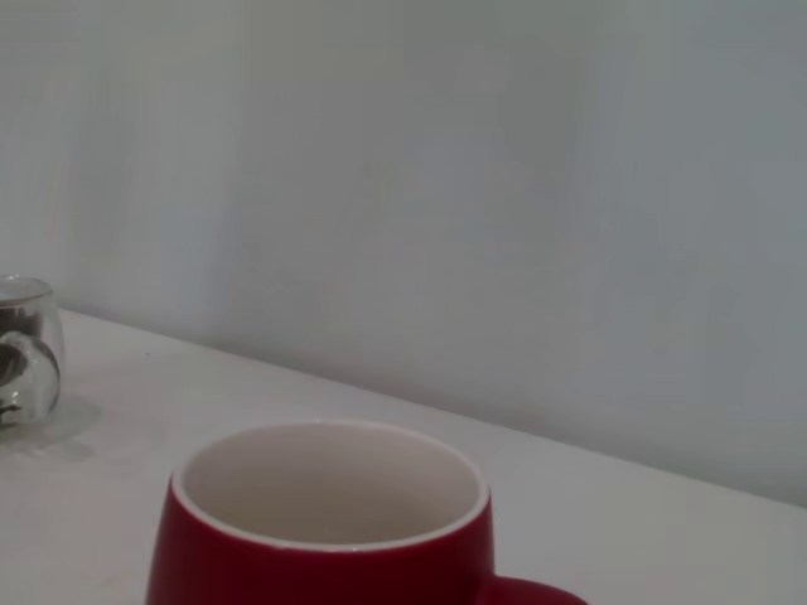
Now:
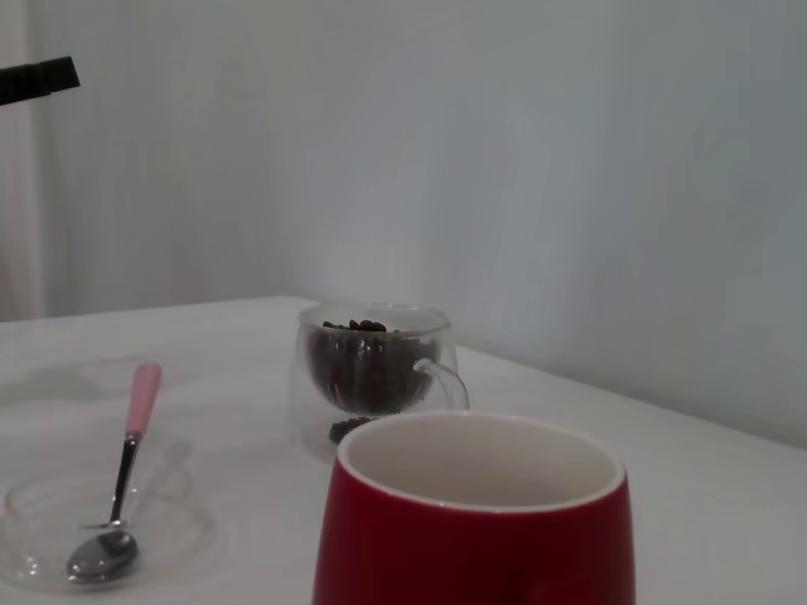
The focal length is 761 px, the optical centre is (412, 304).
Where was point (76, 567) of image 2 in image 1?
out of view
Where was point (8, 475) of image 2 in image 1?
out of view
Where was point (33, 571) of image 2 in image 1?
out of view
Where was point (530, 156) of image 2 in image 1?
[173, 132]
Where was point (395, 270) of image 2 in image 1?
[38, 249]
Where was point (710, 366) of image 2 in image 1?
[341, 337]
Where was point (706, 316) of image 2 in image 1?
[336, 291]
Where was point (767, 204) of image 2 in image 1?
[380, 188]
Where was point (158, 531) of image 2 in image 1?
out of view
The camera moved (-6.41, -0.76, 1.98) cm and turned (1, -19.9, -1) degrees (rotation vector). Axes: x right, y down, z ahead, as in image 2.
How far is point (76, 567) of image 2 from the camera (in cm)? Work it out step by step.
Same point in image 1: out of view, so can't triangulate
Estimated depth: about 34.8 cm
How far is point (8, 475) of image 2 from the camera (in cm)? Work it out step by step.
Same point in image 1: out of view, so can't triangulate
Estimated depth: about 44.0 cm
